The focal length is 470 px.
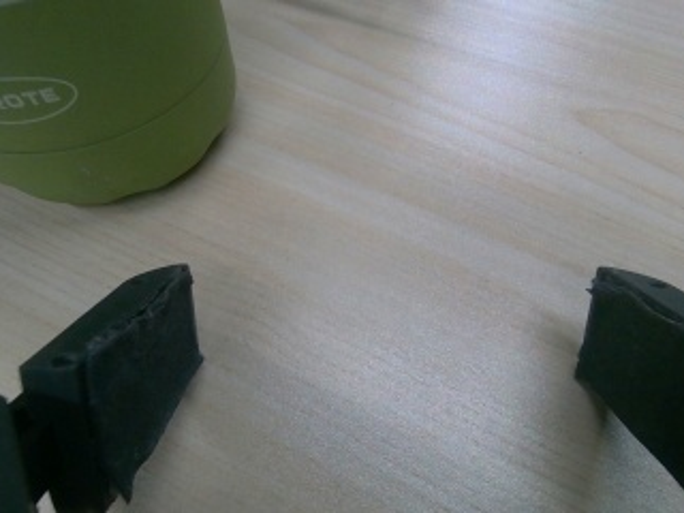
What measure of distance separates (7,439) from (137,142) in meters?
0.069

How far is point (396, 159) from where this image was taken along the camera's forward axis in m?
0.127

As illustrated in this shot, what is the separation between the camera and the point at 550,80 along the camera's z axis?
141 millimetres

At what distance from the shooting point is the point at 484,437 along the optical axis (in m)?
0.093

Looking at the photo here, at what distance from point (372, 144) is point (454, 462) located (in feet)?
0.271

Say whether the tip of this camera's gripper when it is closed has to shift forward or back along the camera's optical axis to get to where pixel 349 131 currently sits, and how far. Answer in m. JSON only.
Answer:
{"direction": "forward", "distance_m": 0.019}

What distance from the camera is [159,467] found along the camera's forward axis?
9.0cm

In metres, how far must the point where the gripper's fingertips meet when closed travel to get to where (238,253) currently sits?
0.036

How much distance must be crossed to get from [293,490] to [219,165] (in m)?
0.082

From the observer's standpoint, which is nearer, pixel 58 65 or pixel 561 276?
pixel 58 65

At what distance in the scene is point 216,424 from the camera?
0.094m

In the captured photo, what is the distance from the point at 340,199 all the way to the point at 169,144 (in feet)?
0.141

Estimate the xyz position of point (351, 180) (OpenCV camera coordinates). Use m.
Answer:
(0.003, -0.020, 0.123)

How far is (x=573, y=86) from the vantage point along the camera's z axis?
14.0cm

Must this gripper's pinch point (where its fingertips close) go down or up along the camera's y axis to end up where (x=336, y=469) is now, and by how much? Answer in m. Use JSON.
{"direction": "down", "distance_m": 0.035}

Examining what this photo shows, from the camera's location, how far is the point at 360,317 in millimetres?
105

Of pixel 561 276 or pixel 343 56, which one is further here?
pixel 343 56

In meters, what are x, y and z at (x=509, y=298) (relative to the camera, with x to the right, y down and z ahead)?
(0.039, 0.010, 0.107)

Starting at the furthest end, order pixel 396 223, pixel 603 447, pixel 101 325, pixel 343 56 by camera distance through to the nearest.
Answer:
1. pixel 343 56
2. pixel 396 223
3. pixel 603 447
4. pixel 101 325

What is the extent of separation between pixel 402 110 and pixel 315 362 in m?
0.078

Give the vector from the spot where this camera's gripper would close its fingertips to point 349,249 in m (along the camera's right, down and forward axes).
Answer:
(-0.008, -0.008, 0.001)

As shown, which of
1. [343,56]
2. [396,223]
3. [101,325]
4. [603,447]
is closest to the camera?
[101,325]

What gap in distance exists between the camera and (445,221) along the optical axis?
0.117 meters

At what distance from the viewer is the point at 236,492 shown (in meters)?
0.088

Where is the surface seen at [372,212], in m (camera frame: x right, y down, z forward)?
(0.008, -0.011, 0.118)

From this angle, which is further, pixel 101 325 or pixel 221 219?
pixel 221 219
